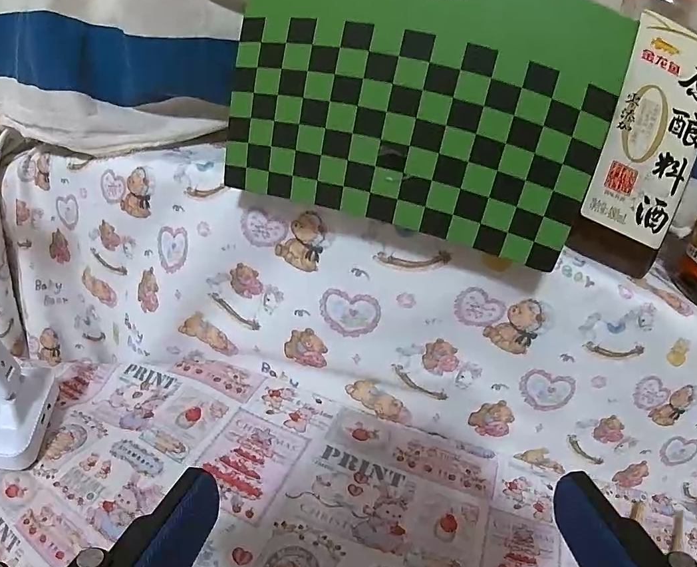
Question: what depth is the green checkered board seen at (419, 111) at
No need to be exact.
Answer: 6 in

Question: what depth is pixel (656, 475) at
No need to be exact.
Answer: 9 in

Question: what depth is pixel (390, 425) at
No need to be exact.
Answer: 10 in

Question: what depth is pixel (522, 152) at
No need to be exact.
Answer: 6 in

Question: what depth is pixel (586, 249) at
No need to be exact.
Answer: 9 in

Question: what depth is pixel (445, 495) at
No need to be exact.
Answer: 9 in

